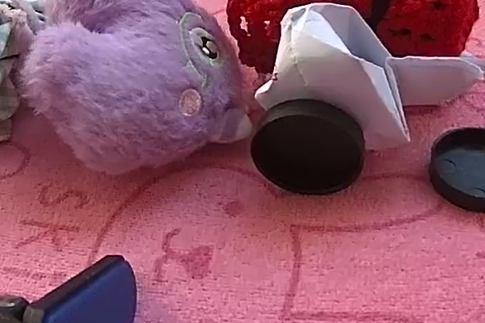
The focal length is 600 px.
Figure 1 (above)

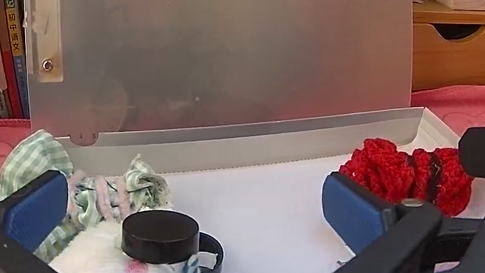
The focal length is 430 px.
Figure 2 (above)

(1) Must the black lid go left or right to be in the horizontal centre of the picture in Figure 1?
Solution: left
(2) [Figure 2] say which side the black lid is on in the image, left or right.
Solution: left
